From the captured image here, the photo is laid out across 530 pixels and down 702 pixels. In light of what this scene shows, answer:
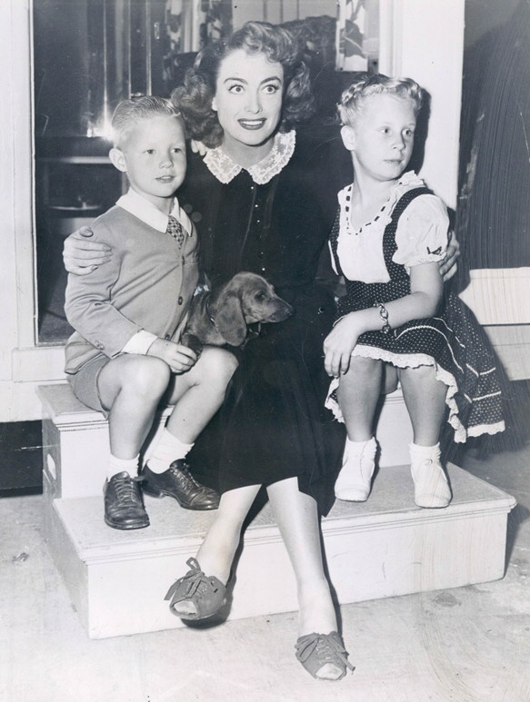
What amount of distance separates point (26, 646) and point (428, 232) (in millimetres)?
1070

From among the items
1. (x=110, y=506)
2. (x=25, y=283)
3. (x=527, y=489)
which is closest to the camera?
(x=110, y=506)

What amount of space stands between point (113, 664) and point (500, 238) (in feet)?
4.49

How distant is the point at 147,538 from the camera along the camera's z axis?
1.38m

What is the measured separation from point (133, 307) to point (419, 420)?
628 mm

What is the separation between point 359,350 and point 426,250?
237 millimetres

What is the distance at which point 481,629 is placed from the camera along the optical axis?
4.61ft

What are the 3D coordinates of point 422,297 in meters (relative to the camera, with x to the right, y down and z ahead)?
(0.31, -0.11, 1.48)

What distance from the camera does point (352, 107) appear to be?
150cm

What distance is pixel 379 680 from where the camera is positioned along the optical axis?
124 centimetres

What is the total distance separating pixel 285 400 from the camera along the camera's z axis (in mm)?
1422

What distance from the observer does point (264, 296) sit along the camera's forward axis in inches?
59.1

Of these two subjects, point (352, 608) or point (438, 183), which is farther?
point (438, 183)

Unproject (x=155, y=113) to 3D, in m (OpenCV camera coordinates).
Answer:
(-0.21, -0.45, 1.42)

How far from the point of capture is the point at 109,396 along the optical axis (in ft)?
4.86

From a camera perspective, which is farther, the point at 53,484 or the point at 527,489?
the point at 527,489

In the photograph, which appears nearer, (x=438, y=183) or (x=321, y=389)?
(x=321, y=389)

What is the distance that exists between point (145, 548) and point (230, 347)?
41 centimetres

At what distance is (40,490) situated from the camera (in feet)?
6.73

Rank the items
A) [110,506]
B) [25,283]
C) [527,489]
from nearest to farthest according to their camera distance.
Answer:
[110,506], [25,283], [527,489]

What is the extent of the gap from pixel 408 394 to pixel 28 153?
3.24ft

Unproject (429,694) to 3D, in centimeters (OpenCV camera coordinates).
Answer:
(26, 55, 120)

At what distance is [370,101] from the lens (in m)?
1.47
